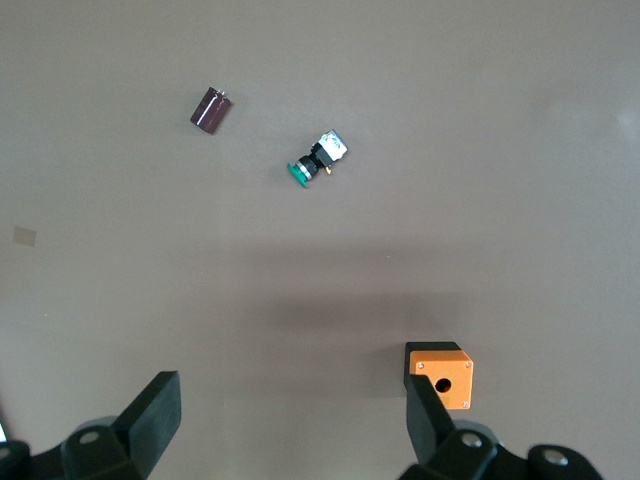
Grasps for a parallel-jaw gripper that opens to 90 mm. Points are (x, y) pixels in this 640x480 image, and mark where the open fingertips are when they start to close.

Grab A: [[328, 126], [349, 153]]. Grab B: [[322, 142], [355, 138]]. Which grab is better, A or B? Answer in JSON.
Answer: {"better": "A", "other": "finger_hits_object"}

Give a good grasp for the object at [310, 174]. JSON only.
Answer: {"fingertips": [[304, 142], [333, 178]]}

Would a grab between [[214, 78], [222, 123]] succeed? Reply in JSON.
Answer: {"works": false, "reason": "slips"}

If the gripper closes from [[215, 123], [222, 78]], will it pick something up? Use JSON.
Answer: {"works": false, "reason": "finger_hits_object"}

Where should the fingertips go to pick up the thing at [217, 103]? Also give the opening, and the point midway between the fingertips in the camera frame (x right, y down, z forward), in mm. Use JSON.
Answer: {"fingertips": [[195, 100], [229, 122]], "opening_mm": 52, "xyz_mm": [-144, -170, 504]}

